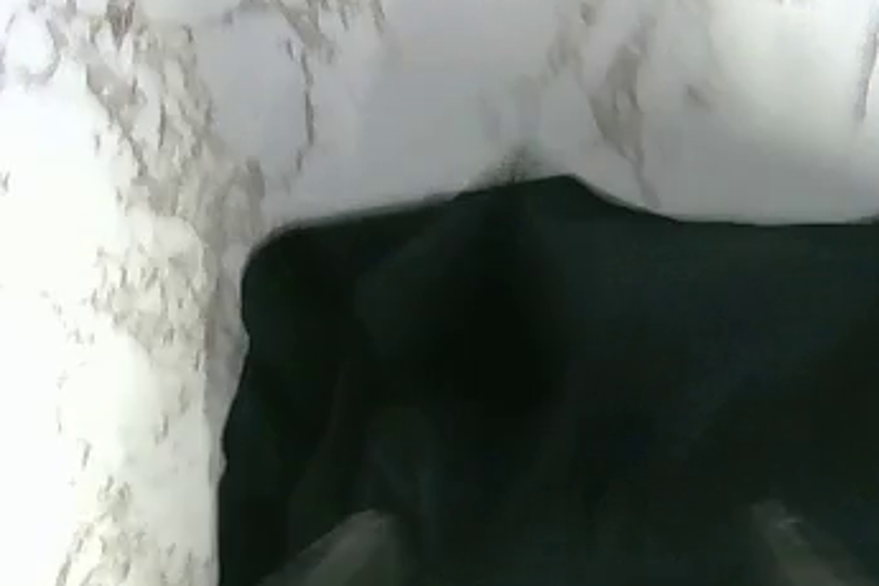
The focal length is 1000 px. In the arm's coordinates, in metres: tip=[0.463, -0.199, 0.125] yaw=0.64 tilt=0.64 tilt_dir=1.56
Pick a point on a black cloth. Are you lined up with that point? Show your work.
Black cloth: pixel (500, 309)
Where the gripper would land if lowered straight down: (406, 351)
Gap right in the image ≈ 0.024 m
Gap up in the image ≈ 0.007 m
Image right, in the arm's axes = (cos(yaw), sin(yaw)) = (cos(0.64), sin(0.64)) = (0.802, 0.597)
Image up, in the arm's axes = (-sin(yaw), cos(yaw)) = (-0.597, 0.802)
Move = gap right · image right + gap up · image up = 0.024 · (0.802, 0.597) + 0.007 · (-0.597, 0.802) = (0.015, 0.020) m
Target = tip + move = (0.463, -0.199) + (0.015, 0.020) = (0.478, -0.179) m
Length of the move = √(0.015² + 0.020²) = 0.025 m
Lined up (within 0.02 m)? 0.025 ≥ 0.02, so no
